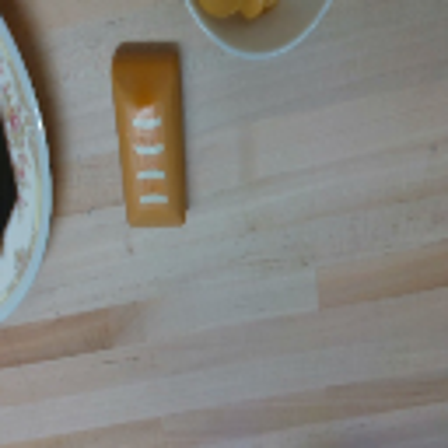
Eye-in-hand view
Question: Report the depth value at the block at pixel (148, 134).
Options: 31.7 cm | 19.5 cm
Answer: 31.7 cm

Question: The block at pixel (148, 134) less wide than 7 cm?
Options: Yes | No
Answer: Yes

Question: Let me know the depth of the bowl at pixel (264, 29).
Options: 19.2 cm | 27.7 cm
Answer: 27.7 cm

